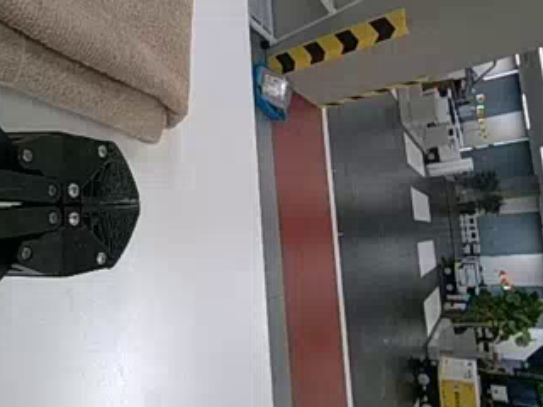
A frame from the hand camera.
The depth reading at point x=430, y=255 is 23 feet.
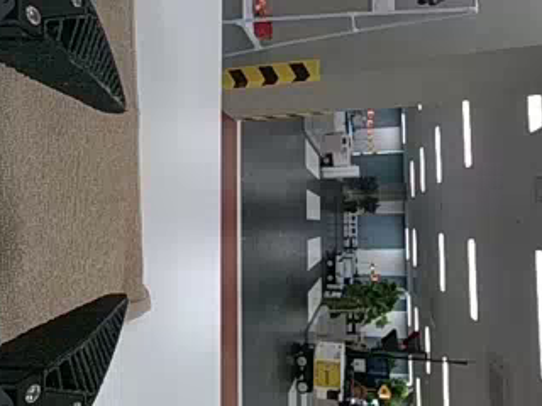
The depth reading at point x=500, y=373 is 15 feet.
